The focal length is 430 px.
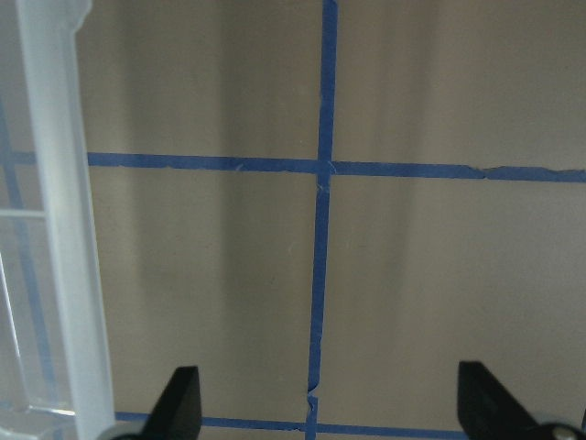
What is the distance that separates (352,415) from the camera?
38.1 centimetres

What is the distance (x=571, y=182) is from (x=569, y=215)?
0.025 metres

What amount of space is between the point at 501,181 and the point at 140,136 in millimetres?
263

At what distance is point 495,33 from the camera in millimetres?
276

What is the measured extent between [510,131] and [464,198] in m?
0.055

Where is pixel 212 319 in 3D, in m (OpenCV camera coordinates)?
(-0.069, 0.083, 0.356)

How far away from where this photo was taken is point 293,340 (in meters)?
0.359

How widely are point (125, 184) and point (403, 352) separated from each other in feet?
0.855

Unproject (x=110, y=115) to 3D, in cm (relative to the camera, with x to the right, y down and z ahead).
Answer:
(-13.3, -7.5, 30.7)

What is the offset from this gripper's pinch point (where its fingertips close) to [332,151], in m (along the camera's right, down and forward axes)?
(0.016, -0.107, 0.146)

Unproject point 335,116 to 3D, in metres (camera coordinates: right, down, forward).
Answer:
(0.028, -0.072, 0.299)

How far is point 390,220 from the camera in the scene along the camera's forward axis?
12.62 inches

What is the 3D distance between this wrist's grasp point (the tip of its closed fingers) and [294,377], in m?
0.225

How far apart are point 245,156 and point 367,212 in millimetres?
99

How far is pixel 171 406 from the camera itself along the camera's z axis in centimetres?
11.8

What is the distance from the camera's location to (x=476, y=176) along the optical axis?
0.306 meters

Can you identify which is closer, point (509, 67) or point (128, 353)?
point (509, 67)

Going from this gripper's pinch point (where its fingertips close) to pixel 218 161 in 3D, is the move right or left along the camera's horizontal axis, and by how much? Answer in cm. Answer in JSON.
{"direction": "left", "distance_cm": 6.8}

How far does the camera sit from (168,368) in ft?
1.230

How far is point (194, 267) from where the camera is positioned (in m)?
0.342

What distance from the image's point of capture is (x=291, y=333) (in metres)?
0.357

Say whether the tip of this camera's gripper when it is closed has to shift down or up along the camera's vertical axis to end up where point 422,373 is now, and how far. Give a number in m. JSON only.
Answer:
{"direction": "down", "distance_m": 0.073}

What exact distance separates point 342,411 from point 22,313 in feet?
0.953
